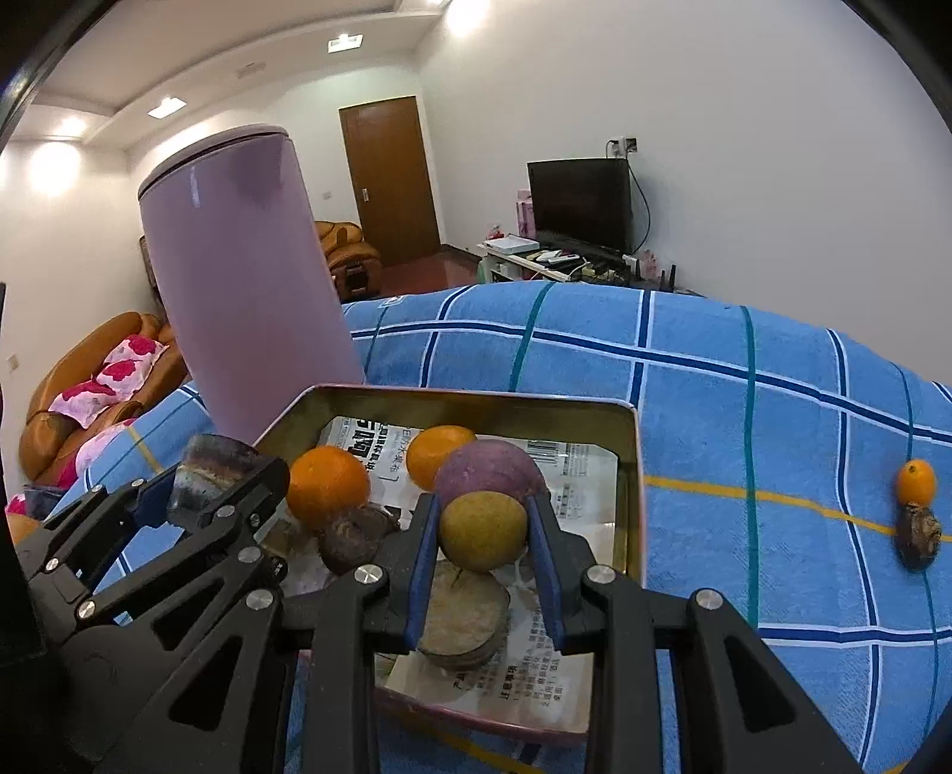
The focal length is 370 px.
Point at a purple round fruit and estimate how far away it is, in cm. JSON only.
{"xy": [488, 471], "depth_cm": 14.1}
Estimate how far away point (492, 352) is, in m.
0.256
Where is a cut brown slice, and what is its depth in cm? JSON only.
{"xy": [464, 614], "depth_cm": 10.9}
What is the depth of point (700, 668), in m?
0.046
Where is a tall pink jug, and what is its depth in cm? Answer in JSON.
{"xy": [244, 286], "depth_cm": 17.6}
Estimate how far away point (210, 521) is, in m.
0.093
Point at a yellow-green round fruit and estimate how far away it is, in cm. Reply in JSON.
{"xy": [484, 530], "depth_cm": 10.6}
